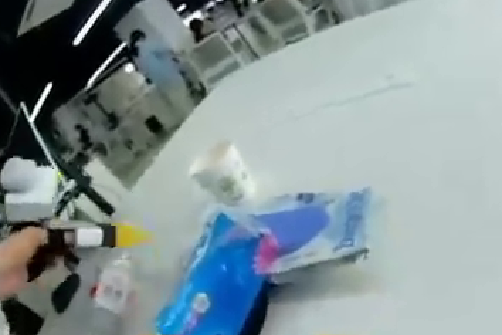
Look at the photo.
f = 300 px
A laser rangefinder at the camera fires one pulse that strikes both the blue packet at pixel (204, 314) and the cup. Does the reflection off the blue packet at pixel (204, 314) come back later?
no
If the camera were focused on the cup, would switching to the blue packet at pixel (204, 314) mean focusing farther away?
no
